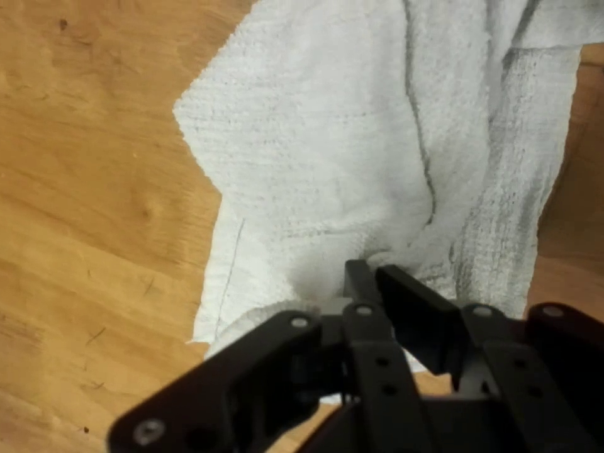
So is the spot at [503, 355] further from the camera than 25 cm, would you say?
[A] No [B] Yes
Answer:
A
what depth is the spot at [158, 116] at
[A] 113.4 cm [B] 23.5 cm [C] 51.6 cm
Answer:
B
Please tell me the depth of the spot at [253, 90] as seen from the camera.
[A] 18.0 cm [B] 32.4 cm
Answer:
A
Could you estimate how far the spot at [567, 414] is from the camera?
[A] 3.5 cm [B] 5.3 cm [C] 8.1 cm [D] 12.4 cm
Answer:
C
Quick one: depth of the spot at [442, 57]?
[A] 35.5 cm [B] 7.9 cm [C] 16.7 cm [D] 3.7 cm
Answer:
C
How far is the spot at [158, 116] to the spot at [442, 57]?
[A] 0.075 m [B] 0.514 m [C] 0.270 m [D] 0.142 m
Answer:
D
